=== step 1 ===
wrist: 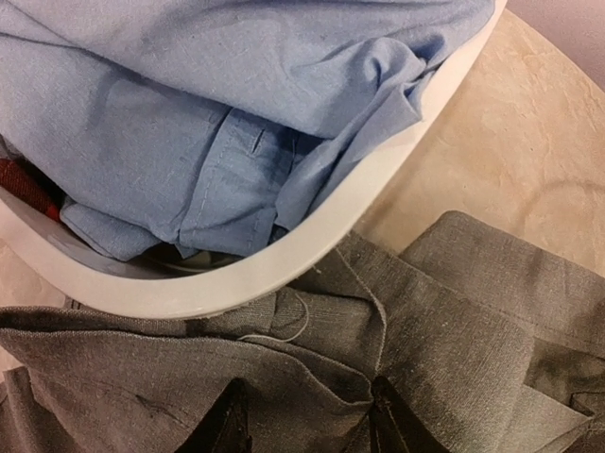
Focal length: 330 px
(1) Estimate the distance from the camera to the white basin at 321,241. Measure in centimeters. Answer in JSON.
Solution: {"result_cm": 7.4}
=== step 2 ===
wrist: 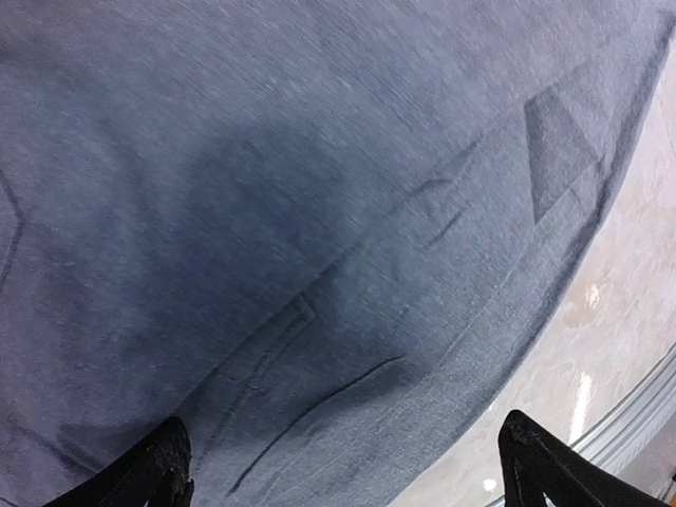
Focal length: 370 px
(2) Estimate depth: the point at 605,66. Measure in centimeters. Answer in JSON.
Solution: {"result_cm": 12.2}
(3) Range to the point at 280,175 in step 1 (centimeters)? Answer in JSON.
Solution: {"result_cm": 11.3}
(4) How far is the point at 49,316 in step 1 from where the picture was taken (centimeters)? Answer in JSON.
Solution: {"result_cm": 9.0}
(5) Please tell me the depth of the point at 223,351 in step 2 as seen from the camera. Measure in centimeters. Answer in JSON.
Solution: {"result_cm": 10.2}
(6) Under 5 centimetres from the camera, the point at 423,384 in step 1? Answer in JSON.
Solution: {"result": false}
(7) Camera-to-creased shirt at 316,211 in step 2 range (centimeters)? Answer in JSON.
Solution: {"result_cm": 10.1}
